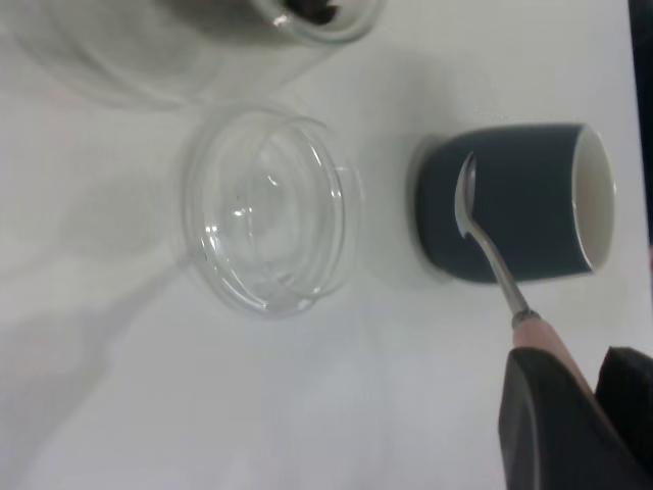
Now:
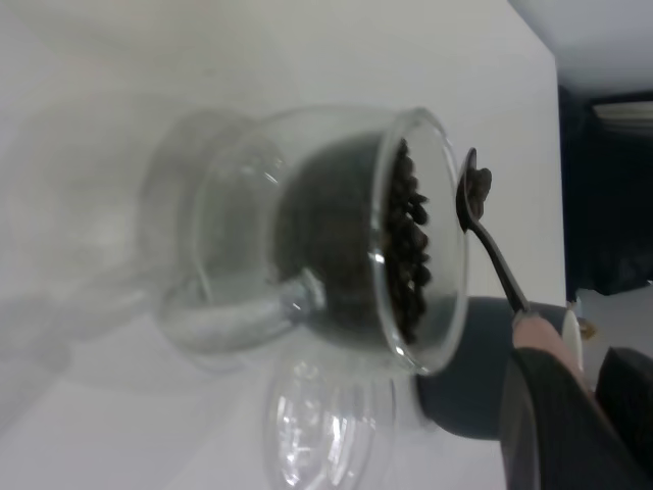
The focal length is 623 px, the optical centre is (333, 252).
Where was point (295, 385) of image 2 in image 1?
[241, 168]
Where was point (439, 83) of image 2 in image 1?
out of view
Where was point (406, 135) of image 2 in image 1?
out of view
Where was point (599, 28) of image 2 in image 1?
out of view
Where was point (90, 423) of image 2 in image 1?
out of view
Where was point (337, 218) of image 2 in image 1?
out of view
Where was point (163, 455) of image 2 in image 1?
[44, 184]
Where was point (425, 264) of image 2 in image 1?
out of view
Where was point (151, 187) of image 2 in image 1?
out of view
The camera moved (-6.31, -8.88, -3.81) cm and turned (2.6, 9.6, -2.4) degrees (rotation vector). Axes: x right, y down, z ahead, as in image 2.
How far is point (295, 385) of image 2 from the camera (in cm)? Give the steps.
In image 1: (241, 168)
Lens distortion: small
Without the rotation = (241, 168) rotated by (-2.6, -9.6, 2.4) degrees = (135, 188)
Parallax in y = 188 - 385 = -197 px
Pixels from centre = 188 - 252 = -64 px
Depth = (focal length * move down - pixels from centre * move ahead) / parallax = (623 * (-8.88) - (-64) * (-3.81)) / (-197) = (-5532.24 - 243.84) / (-197) = -5776.08 / (-197) = 29.3 cm
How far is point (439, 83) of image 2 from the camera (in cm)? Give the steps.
In image 1: out of view, so can't triangulate
Depth by eye ≈ 47.2 cm
